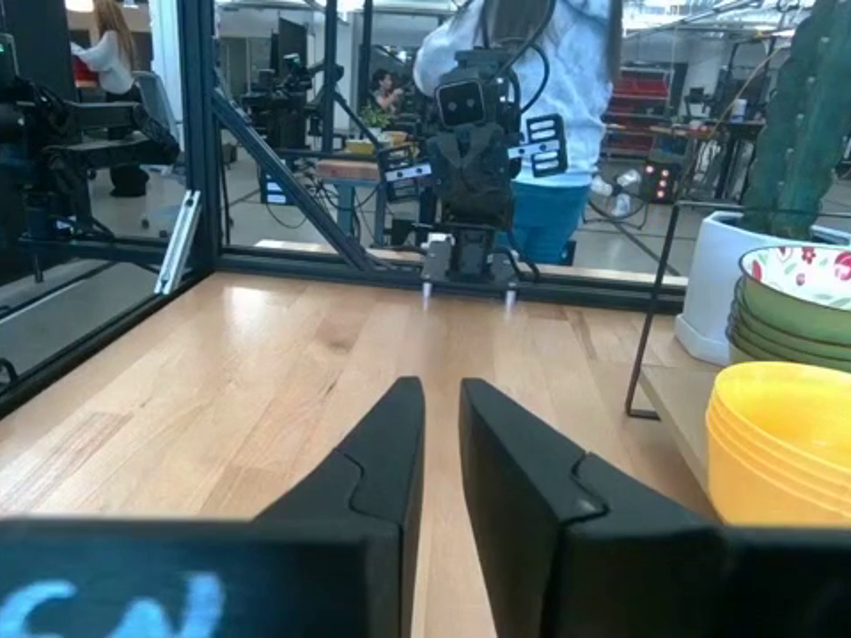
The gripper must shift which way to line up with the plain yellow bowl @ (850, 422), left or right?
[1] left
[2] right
2
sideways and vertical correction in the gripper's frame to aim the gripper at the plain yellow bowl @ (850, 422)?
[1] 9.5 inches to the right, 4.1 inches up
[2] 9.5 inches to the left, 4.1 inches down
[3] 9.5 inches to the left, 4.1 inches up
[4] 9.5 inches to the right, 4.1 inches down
4
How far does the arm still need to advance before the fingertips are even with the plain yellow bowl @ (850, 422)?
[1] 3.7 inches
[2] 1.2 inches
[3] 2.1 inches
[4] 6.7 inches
4
